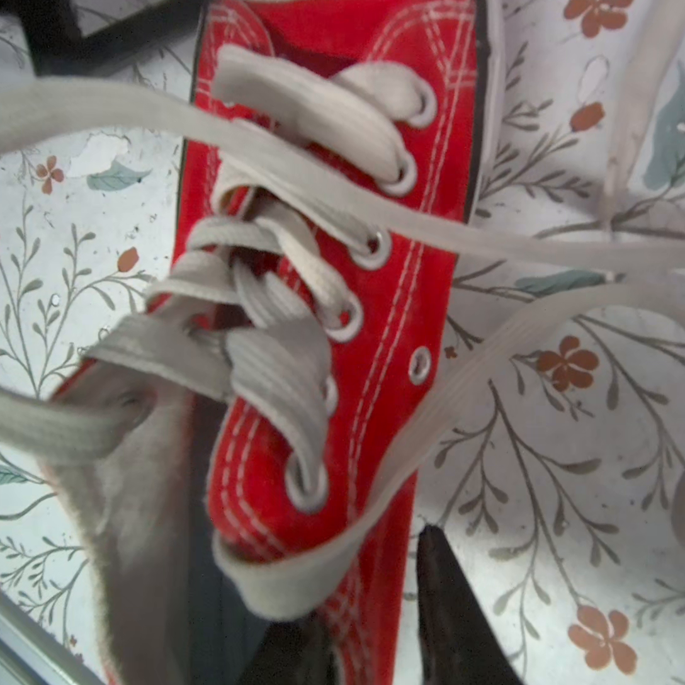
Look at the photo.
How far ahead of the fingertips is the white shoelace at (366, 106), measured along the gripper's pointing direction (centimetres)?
approx. 2.9 centimetres
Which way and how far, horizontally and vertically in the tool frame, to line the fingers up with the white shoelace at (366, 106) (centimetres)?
left by 0.3 centimetres, up by 8.4 centimetres
